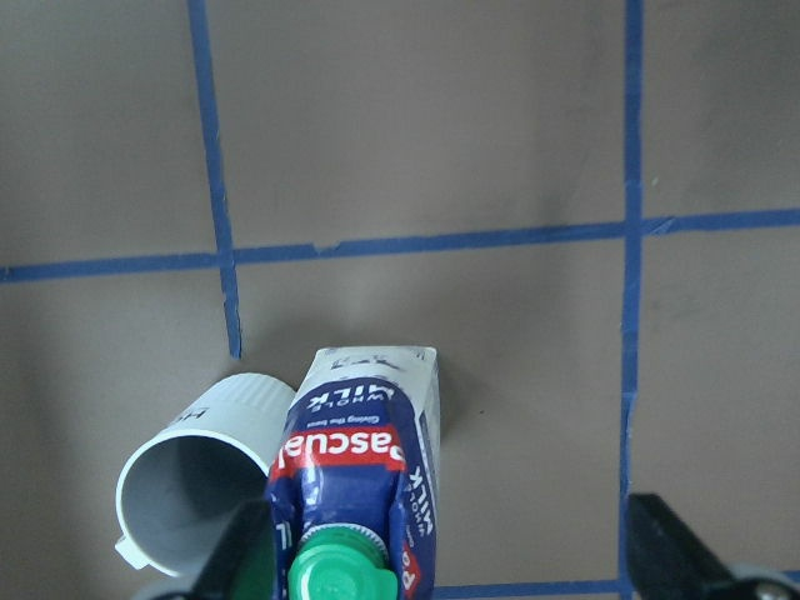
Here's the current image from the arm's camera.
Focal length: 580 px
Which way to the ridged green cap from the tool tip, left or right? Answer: Left.
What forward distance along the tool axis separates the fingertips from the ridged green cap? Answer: 1.4 cm.
